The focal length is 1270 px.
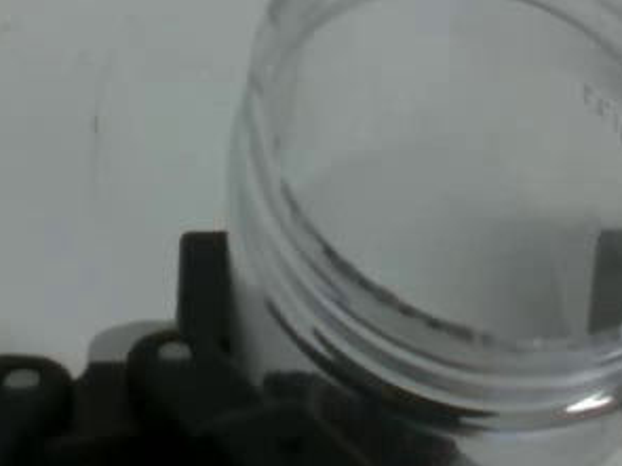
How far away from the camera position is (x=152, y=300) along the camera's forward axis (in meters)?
0.377

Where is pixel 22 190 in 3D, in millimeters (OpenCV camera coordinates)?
(-89, -13, 387)

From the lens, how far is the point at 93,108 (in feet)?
1.336

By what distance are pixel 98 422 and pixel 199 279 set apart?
1.40 inches

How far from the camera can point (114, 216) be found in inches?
15.33

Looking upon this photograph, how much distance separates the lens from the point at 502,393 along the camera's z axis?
15.3 cm

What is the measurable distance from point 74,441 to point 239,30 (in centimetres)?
31.1

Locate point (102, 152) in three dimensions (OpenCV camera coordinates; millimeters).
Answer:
(-66, -25, 400)

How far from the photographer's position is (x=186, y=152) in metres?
0.406

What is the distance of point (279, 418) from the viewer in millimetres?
122

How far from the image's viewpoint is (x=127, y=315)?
37.4cm

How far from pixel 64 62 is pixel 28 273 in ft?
0.261

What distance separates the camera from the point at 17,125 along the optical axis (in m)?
0.399

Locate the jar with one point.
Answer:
(488, 150)
